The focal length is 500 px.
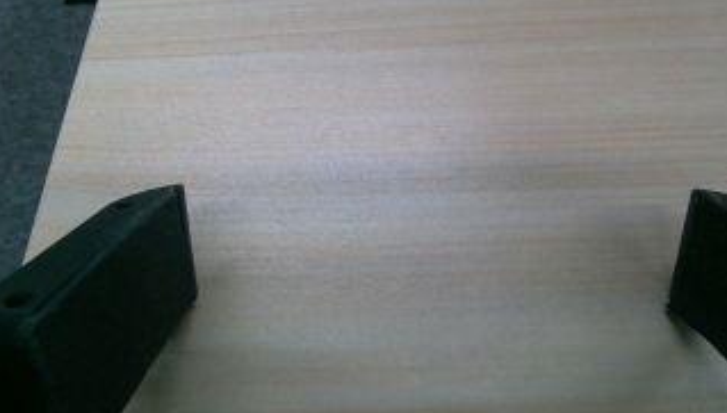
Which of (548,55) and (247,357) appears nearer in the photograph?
(247,357)

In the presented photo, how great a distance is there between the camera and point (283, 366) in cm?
10.1

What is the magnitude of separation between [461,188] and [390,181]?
1.6 cm

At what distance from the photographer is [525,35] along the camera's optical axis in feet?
0.414

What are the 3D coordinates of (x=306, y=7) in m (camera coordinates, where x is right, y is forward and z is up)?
(-0.016, 0.134, 0.055)

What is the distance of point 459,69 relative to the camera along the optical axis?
0.406 ft

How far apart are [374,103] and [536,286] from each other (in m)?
0.057

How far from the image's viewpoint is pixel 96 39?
13.7 cm

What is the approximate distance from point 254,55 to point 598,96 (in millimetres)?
89

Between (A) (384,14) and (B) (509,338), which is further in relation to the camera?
(A) (384,14)

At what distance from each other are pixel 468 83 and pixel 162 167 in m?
0.077

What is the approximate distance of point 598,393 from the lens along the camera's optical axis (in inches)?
3.73

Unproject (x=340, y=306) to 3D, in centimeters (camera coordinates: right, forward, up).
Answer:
(-0.5, 10.3, -2.0)

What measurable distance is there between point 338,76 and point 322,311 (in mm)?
59

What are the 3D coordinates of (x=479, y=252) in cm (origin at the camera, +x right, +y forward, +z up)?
(2.5, 10.7, -1.0)

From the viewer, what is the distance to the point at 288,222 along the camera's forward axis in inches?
4.36

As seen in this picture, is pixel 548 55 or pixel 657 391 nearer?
pixel 657 391

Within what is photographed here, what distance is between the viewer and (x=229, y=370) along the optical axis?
0.335 ft

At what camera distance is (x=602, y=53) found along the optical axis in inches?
4.83

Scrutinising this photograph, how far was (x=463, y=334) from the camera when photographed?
9.9 centimetres
